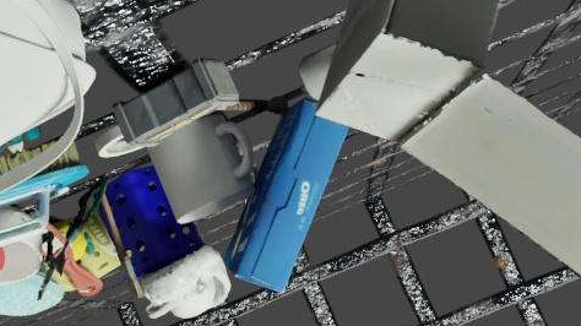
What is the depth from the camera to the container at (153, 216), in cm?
135.1
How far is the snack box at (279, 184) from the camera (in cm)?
122.8
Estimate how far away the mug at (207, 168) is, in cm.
121.4
